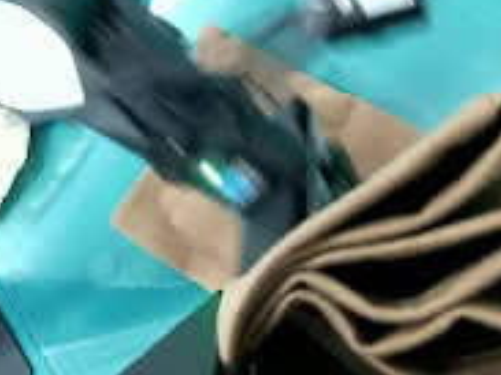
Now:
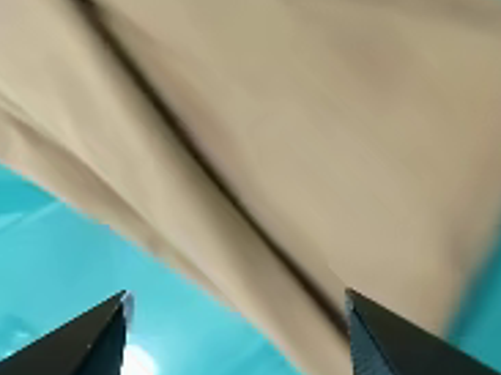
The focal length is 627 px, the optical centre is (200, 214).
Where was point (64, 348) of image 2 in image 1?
on the gripper
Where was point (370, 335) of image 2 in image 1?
on the gripper
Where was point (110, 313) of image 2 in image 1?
on the gripper
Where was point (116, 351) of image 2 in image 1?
on the gripper
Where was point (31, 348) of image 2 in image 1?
on the gripper
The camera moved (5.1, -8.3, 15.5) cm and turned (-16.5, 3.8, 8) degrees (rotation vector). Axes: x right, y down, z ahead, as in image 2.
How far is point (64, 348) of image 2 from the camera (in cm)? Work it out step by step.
Same point in image 1: it moves with the camera, so can't triangulate
Estimated depth ≈ 12.8 cm
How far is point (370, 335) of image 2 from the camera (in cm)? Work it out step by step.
Same point in image 1: it moves with the camera, so can't triangulate
Estimated depth ≈ 14.1 cm
